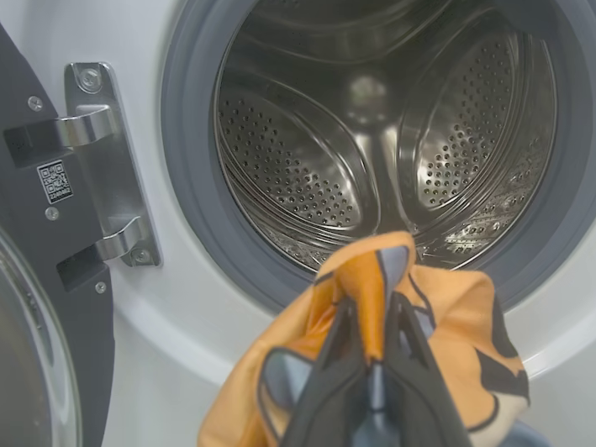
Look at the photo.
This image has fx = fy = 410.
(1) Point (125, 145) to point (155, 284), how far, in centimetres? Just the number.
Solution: 10.7
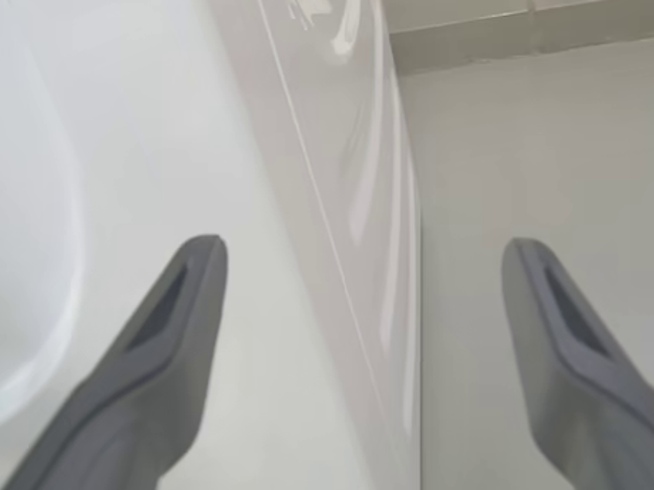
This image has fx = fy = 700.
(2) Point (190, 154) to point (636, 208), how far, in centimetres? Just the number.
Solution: 60.3
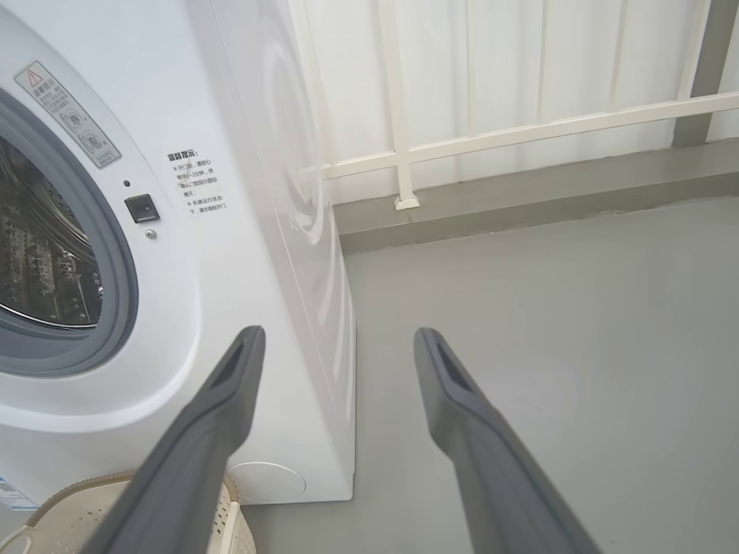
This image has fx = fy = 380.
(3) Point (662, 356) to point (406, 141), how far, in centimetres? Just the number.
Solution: 79.8
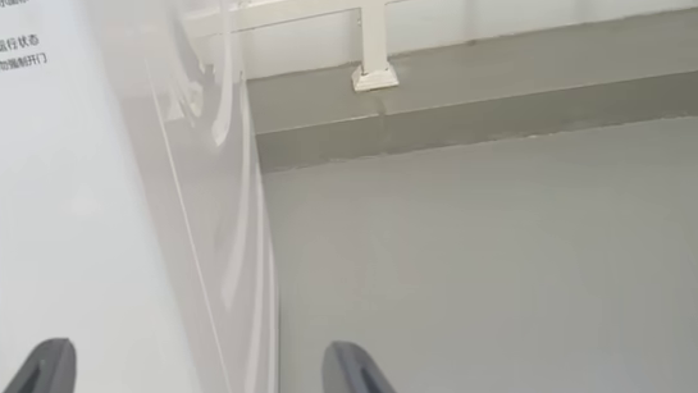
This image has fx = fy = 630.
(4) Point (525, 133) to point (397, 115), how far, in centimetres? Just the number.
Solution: 19.8
